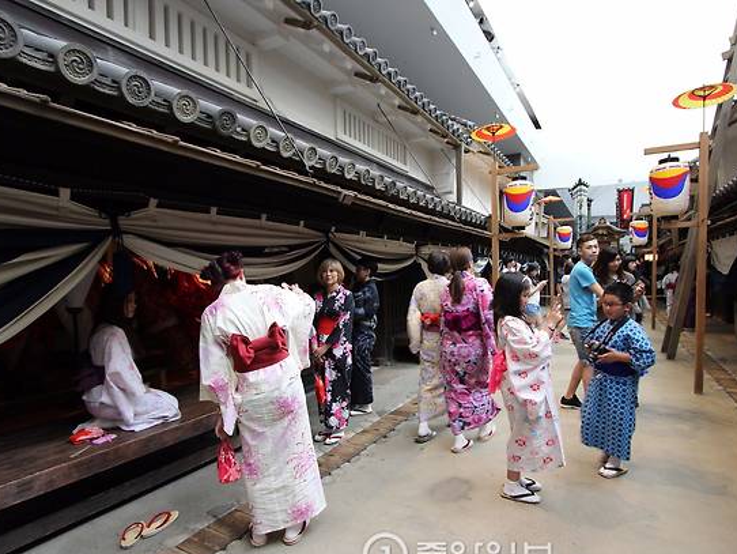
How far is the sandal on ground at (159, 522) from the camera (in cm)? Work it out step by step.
Edges: (139, 537), (178, 511)
Physical size ≈ 35.0 cm
Size in pixels = sqrt((178 - 139)^2 + (537 - 511)^2) = 47 px
Focal length ≈ 450 px
Depth = focal length * physical size / size in pixels = 450 * 35.0 / 47 = 335.1 cm
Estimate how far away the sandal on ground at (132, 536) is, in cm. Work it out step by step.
Edges: (119, 546), (144, 522)
Physical size ≈ 24.7 cm
Size in pixels = sqrt((144 - 119)^2 + (546 - 522)^2) = 35 px
Depth = focal length * physical size / size in pixels = 450 * 24.7 / 35 = 317.6 cm
